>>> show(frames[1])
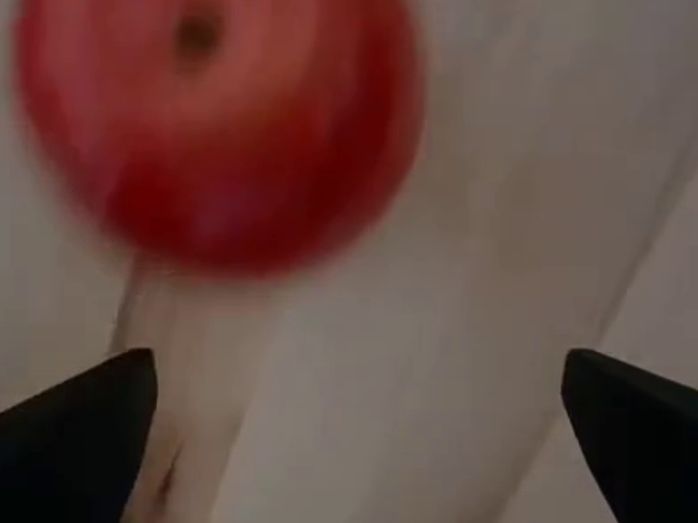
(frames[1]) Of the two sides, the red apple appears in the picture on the left.
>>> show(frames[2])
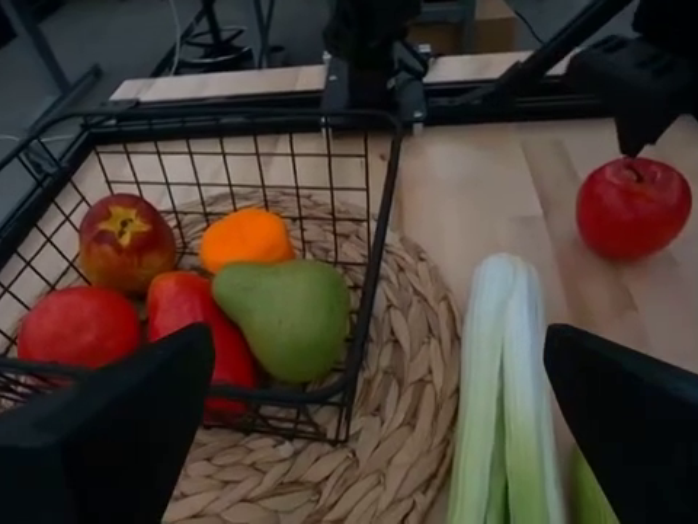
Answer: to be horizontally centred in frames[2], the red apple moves left.
